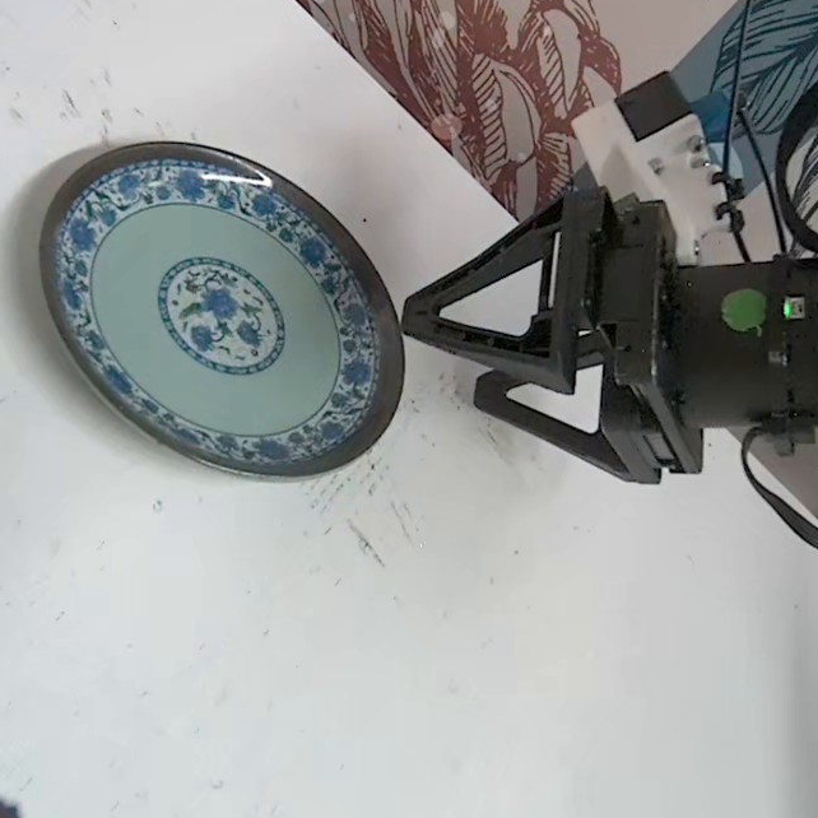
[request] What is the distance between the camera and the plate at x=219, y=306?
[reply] Approx. 0.353m
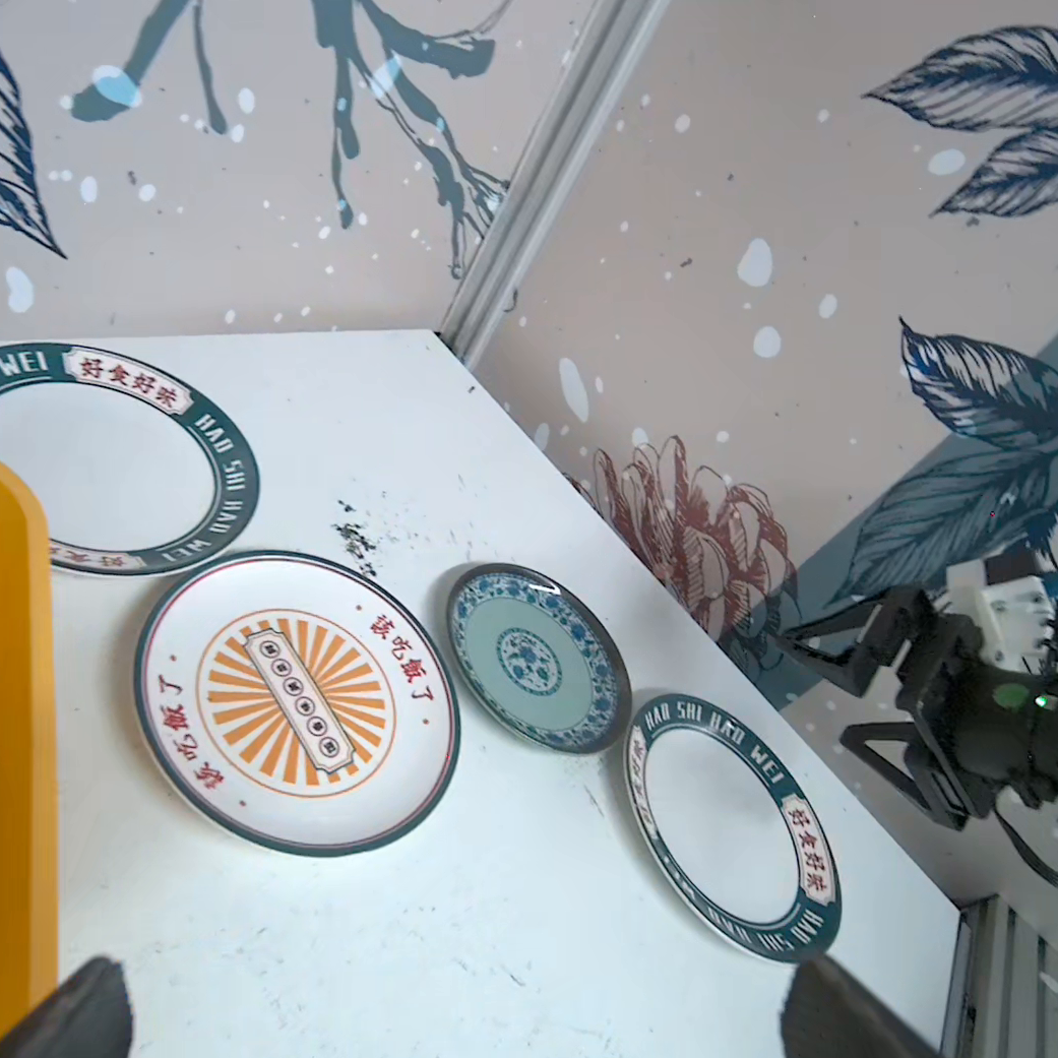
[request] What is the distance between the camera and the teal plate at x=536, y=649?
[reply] Approx. 0.503m
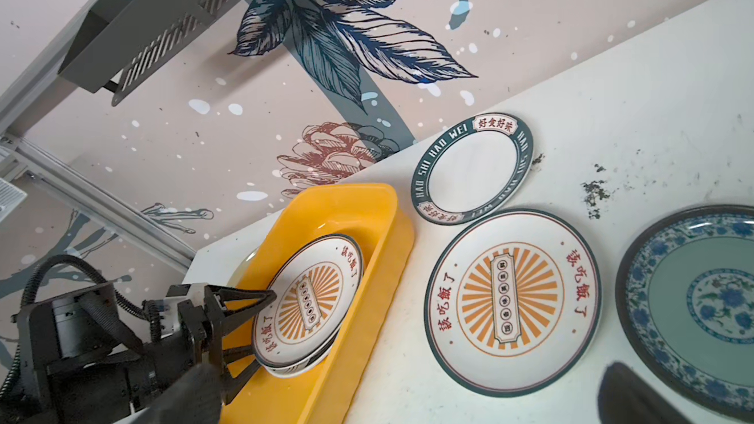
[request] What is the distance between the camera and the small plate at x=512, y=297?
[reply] Approx. 0.382m
